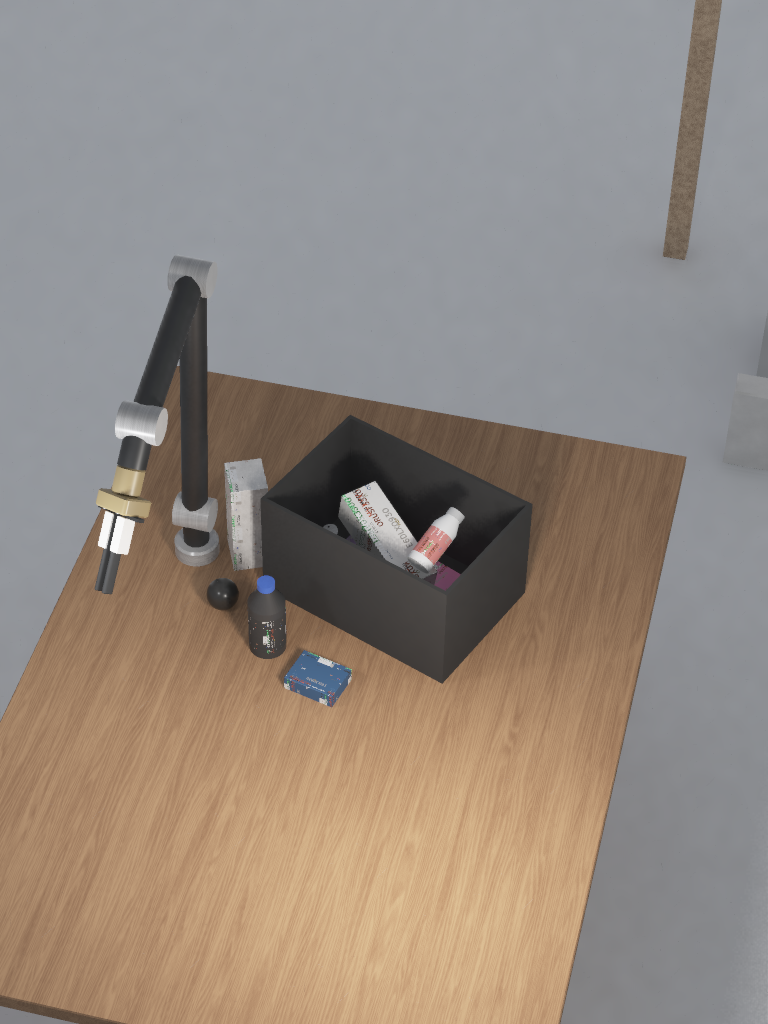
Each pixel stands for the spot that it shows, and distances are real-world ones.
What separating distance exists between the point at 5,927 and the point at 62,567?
1.56 metres

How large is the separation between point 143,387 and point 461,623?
68.9 centimetres

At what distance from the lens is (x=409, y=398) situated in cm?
541.9

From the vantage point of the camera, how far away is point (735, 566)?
5049 mm

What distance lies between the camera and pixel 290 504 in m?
3.99

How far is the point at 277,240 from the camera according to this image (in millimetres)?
5830

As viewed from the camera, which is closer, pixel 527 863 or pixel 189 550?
pixel 527 863

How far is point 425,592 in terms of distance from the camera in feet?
12.40

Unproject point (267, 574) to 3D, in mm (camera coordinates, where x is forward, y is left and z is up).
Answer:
(4024, 203, -109)

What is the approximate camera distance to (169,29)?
21.300 feet

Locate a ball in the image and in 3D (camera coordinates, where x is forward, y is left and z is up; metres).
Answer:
(222,594), at (3.978, 0.278, -0.142)

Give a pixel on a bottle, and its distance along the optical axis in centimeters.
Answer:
(267, 620), 387.0 centimeters

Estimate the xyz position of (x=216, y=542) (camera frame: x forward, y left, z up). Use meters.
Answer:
(4.087, 0.297, -0.054)

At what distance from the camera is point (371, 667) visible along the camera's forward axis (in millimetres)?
3930

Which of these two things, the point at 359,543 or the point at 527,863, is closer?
the point at 527,863

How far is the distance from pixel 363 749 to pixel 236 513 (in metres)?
0.48

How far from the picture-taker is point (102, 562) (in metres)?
3.59

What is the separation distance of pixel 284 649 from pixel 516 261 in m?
2.09

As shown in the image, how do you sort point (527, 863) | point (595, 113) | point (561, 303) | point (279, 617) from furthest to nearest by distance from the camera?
1. point (595, 113)
2. point (561, 303)
3. point (279, 617)
4. point (527, 863)
